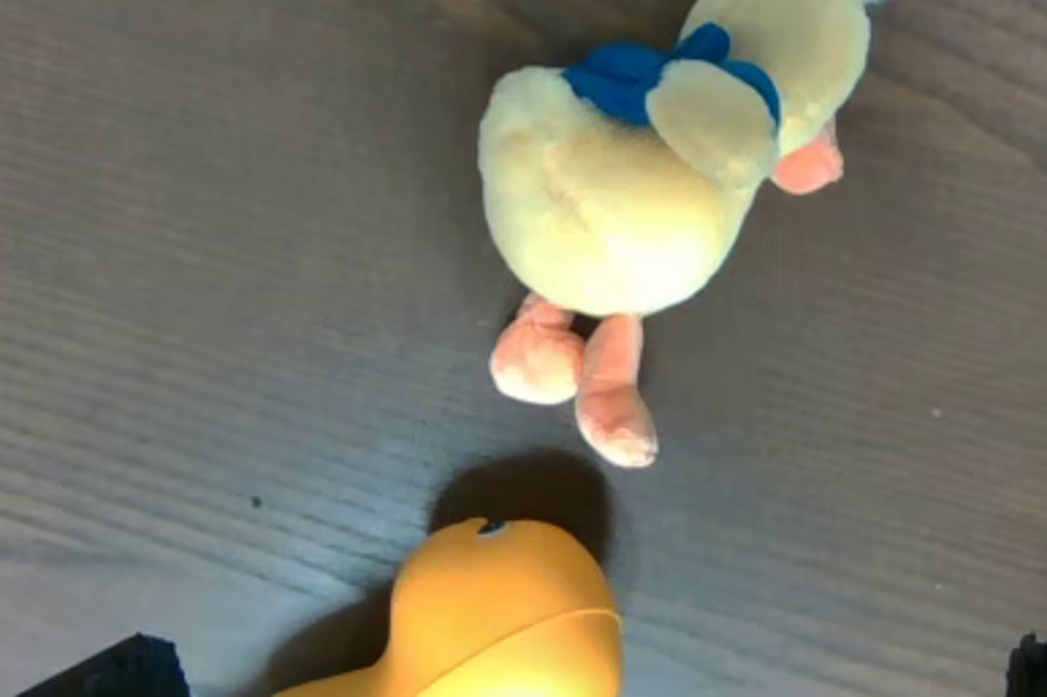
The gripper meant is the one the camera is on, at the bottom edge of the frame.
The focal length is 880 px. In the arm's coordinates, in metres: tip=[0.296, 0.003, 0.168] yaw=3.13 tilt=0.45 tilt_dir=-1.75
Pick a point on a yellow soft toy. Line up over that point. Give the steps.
Yellow soft toy: at (641, 139)
Spot straight below the gripper: (541, 477)
Error right in the image ~ 0.021 m
Error up in the image ~ 0.088 m
Image right, in the arm's axes = (cos(yaw), sin(yaw)) = (cos(3.13), sin(3.13)) = (-1.000, 0.012)
Image up, in the arm's axes = (-sin(yaw), cos(yaw)) = (-0.012, -1.000)
Move = error right * image right + error up * image up = 0.021 * (-1.000, 0.012) + 0.088 * (-0.012, -1.000) = (-0.022, -0.088) m
New position = tip + move = (0.296, 0.003) + (-0.022, -0.088) = (0.274, -0.085) m
Length of the move = sqrt((-0.022)**2 + (-0.088)**2) = 0.091 m
Lined up to begin with (within 0.02 m)? 0.091 >= 0.02, so no
